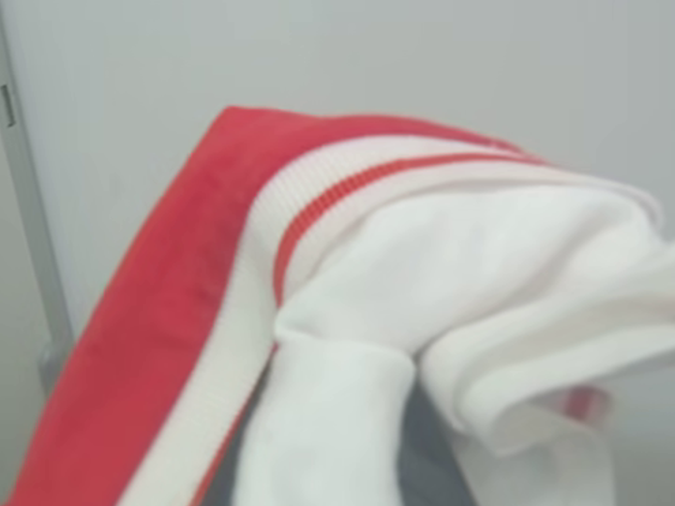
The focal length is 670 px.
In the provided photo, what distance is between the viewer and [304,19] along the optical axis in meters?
0.556

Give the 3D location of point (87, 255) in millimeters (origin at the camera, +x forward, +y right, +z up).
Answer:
(748, -278, -4)

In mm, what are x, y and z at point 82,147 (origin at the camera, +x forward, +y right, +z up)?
(697, -261, 106)

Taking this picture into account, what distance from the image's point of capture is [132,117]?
25.90 inches

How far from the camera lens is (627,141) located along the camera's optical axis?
19.38 inches

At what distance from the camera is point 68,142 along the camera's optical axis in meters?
0.701

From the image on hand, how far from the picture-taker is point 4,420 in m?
0.684

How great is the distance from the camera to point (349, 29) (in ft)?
1.787

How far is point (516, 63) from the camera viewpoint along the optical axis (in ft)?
1.657

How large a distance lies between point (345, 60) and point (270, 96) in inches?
2.98

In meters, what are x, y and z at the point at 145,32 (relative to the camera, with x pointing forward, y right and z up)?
(0.617, -0.172, 0.196)

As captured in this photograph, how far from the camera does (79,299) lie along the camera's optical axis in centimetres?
76.5

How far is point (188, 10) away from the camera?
0.594 m
